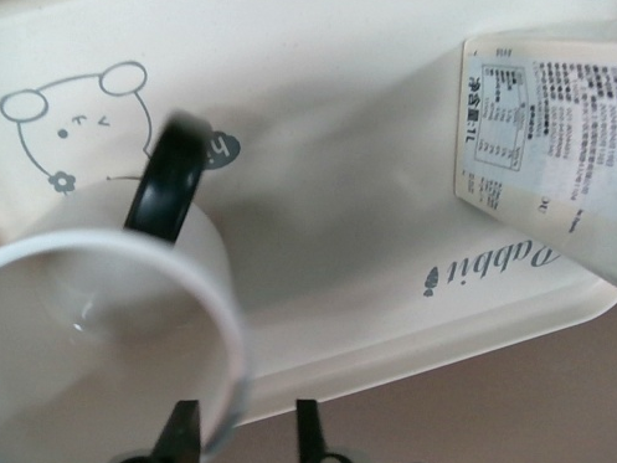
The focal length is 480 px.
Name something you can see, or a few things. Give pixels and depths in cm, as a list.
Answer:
- cup (82, 341): 20.6 cm
- tray (375, 129): 21.8 cm
- bunny drawing (82, 129): 19.2 cm

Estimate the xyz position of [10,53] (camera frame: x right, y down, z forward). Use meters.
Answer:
(-0.114, -0.068, 0.177)

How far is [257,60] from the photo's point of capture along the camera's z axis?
0.197m

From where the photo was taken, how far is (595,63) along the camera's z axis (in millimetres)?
150

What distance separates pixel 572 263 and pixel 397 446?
0.477 feet

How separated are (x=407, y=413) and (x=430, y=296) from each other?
0.079 m

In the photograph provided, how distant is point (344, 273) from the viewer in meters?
0.241

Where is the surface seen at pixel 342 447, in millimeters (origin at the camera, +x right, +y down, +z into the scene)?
(19, 126, 277)

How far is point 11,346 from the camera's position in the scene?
0.168 m

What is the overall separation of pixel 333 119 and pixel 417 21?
0.172ft

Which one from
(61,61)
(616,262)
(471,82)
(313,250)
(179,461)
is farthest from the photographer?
(313,250)

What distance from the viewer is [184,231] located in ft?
0.652

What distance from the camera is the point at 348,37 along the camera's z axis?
0.660 ft

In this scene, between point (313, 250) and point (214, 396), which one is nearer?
point (214, 396)

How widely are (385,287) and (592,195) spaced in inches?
4.30

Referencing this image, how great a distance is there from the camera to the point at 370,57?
8.10 inches

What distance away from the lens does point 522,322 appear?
26.8 centimetres

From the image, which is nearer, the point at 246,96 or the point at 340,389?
the point at 246,96
